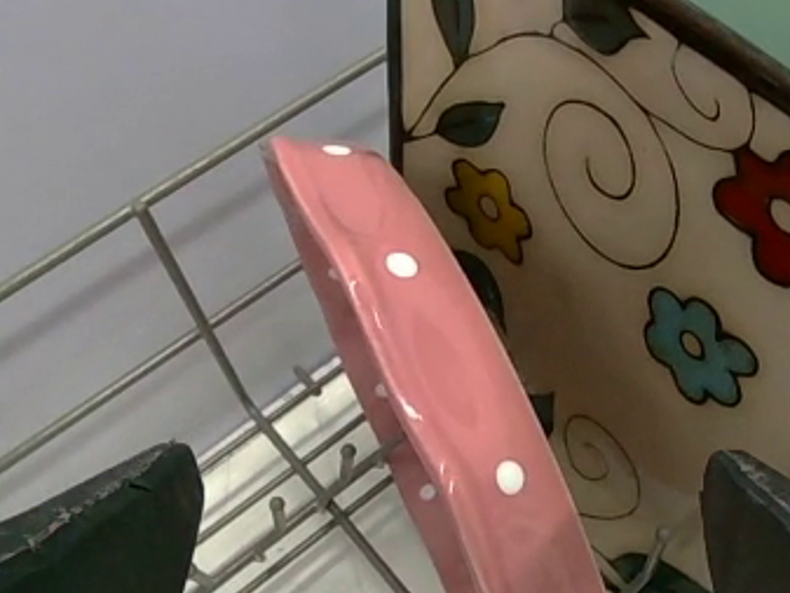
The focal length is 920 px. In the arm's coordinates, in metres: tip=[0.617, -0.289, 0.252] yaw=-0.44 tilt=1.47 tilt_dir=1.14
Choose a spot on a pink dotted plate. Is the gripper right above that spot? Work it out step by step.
Pink dotted plate: pixel (437, 385)
Where the gripper would land: (453, 505)
Gap right in the image: about -0.003 m
Gap up in the image: about 0.023 m
Image right, in the arm's axes = (cos(yaw), sin(yaw)) = (cos(-0.44), sin(-0.44)) = (0.905, -0.426)
Image up, in the arm's axes = (-sin(yaw), cos(yaw)) = (0.426, 0.905)
Move = gap right * image right + gap up * image up = -0.003 * (0.905, -0.426) + 0.023 * (0.426, 0.905) = (0.007, 0.022) m
Target = tip + move = (0.617, -0.289) + (0.007, 0.022) = (0.624, -0.267) m
Distance to move = sqrt(0.007^2 + 0.022^2) = 0.023 m
Lined up (within 0.02 m)? 0.023 >= 0.02, so no
